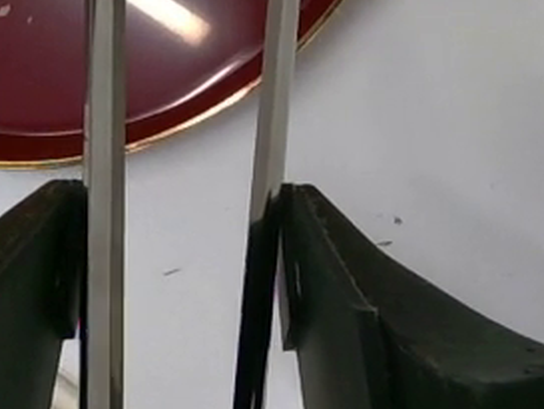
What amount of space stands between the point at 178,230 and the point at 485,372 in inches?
9.75

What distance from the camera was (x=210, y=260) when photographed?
1.017 feet

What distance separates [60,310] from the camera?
13.5 centimetres

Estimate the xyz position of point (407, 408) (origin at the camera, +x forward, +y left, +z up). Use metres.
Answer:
(0.065, -0.010, -0.016)

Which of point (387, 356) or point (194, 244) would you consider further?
point (194, 244)

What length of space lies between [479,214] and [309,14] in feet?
0.321

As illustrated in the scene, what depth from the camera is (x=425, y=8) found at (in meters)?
0.290

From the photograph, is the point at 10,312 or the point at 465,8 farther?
the point at 465,8

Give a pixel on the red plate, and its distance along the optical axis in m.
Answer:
(54, 56), 0.296 m

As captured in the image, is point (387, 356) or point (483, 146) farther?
point (483, 146)

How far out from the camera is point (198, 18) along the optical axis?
290 mm

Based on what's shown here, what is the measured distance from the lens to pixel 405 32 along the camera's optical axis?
291 mm

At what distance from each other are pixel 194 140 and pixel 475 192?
0.107m

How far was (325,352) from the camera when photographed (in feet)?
0.344

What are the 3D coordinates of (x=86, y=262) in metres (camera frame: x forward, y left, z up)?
(0.137, 0.032, -0.010)

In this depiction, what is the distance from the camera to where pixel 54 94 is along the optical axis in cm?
29.8

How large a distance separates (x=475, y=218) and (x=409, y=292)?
21.3 centimetres

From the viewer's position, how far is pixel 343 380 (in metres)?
0.091
